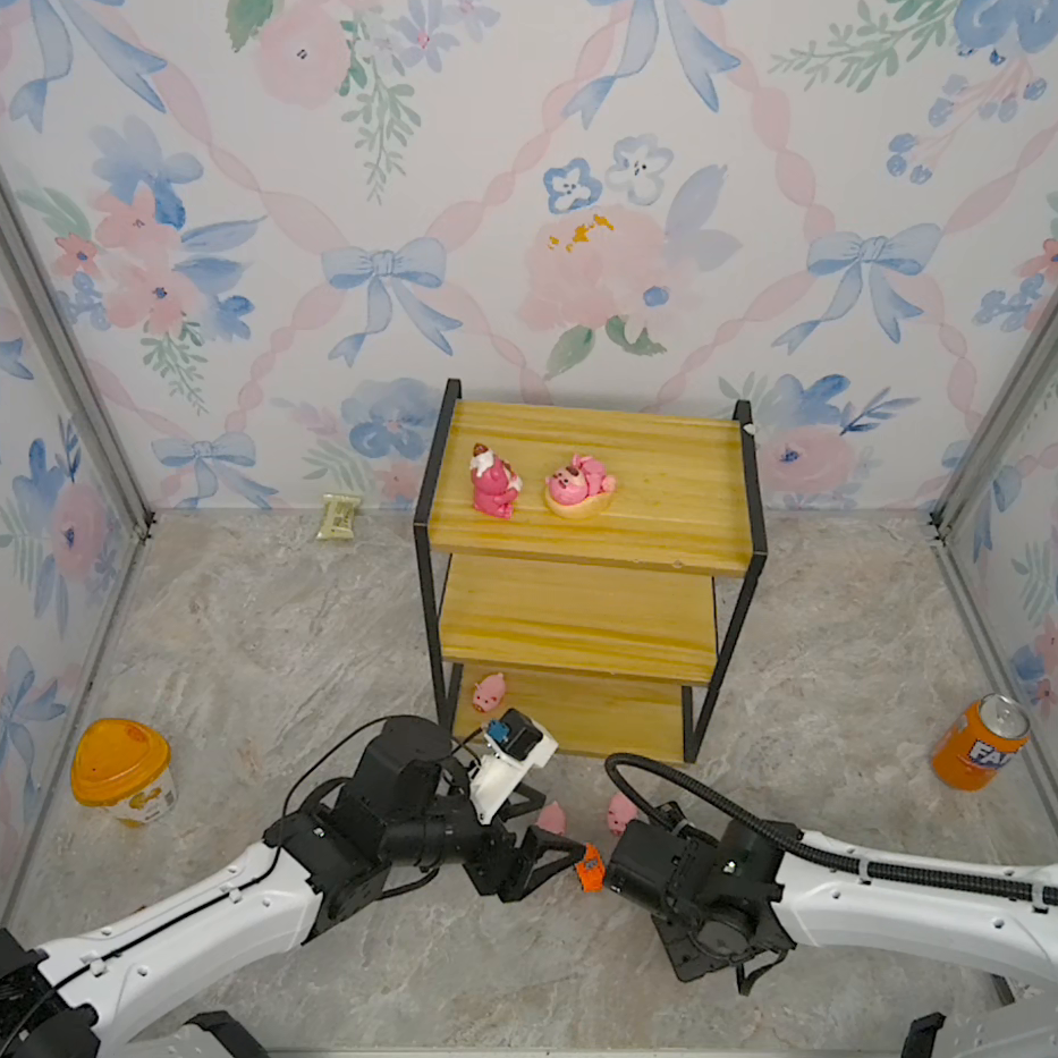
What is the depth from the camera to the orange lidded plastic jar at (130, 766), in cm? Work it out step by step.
True span ≈ 8.9 cm
Edge pixels: (109, 808), (150, 725)
Apparent span = √((150 − 109)² + (808 − 725)²) = 93 px
Focal length ≈ 850 px
Distance = focal length × true span / apparent span = 850 × 8.9 / 93 = 81.3 cm
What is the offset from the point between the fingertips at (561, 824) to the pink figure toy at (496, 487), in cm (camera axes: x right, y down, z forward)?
-6.1, -30.4, -6.7
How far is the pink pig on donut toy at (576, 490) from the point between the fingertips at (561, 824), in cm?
30.7
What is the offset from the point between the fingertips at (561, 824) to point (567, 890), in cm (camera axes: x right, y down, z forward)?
1.4, 9.7, 10.6
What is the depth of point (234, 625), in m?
1.109
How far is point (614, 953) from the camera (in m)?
0.849
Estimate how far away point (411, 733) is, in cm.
65.8
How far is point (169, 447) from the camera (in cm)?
117.0
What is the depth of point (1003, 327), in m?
1.022
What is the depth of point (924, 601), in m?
1.129
